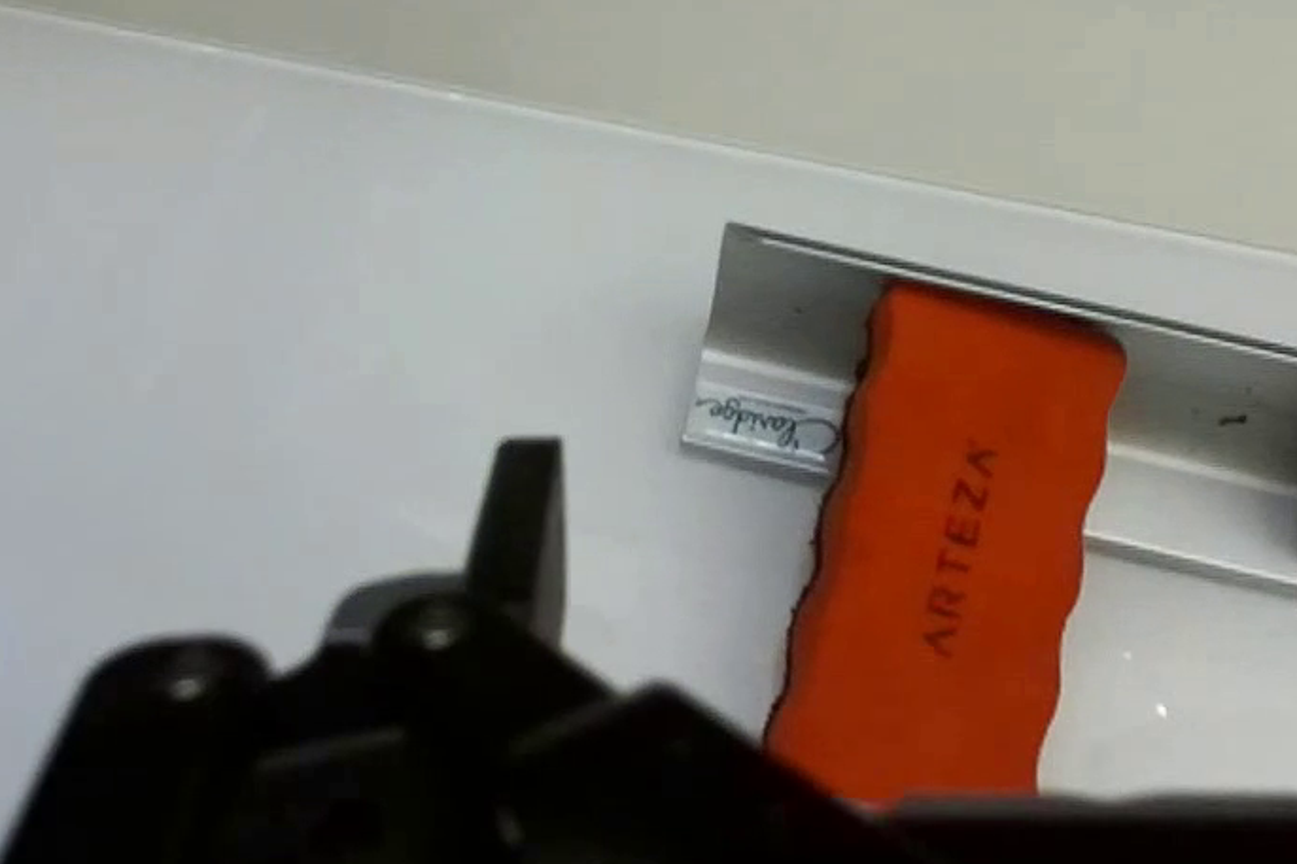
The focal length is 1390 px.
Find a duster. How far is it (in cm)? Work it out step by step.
Position in the image: (953, 545)
Opposite edges: (817, 527), (1080, 589)
Apparent size = √((1080 − 817)² + (589 − 527)²) = 270 px
Real size ≈ 5.7 cm
Depth = focal length × real size ÷ apparent size = 1390 × 5.7 ÷ 270 = 29.3 cm
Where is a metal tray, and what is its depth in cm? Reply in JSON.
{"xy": [1192, 511], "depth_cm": 34.8}
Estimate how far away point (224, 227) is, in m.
0.385
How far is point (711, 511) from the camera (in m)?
0.352
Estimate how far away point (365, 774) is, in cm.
11.3
